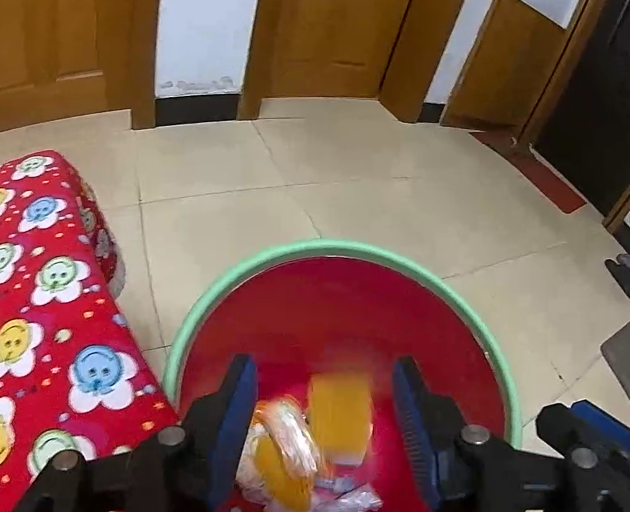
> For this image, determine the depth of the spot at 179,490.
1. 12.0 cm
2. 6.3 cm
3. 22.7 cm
2
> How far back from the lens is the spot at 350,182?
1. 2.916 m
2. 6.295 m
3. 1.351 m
3
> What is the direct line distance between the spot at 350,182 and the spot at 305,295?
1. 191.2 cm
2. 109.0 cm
2
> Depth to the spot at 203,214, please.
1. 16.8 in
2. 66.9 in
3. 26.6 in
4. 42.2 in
4
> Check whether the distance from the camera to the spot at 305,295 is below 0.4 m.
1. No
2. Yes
2
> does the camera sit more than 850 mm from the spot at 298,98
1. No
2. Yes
2
